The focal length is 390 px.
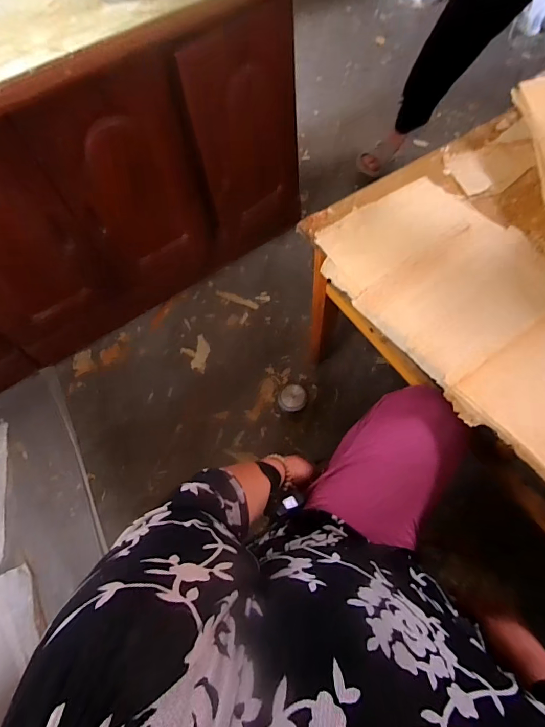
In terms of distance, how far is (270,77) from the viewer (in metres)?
0.922

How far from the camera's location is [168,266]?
118.1 cm

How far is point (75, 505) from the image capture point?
98.4 centimetres

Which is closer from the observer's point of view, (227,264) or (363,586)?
(363,586)

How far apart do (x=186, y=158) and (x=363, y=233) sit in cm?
51.5

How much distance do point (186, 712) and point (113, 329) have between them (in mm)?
1184

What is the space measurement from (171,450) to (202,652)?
87.4cm

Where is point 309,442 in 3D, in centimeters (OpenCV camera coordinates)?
(9.8, 21.1, 103.5)

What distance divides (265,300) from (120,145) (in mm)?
566

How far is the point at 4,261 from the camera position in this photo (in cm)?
86.2

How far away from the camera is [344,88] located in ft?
5.704

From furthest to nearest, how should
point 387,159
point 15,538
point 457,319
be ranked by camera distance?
1. point 387,159
2. point 15,538
3. point 457,319

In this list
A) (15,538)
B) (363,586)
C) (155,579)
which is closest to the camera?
(155,579)

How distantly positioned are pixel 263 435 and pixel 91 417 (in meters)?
0.492

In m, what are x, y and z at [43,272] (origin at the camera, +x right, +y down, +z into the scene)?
(-0.555, -0.220, 0.940)

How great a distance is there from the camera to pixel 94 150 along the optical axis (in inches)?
32.43

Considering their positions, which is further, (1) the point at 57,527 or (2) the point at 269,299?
(2) the point at 269,299

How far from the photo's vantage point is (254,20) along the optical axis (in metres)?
0.813

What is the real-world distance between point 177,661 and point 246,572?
0.315 ft

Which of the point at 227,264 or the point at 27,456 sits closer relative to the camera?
the point at 27,456

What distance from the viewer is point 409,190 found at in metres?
0.729

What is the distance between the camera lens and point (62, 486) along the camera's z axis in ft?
3.307

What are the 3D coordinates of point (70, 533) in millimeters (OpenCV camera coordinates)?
(-495, 417, 951)
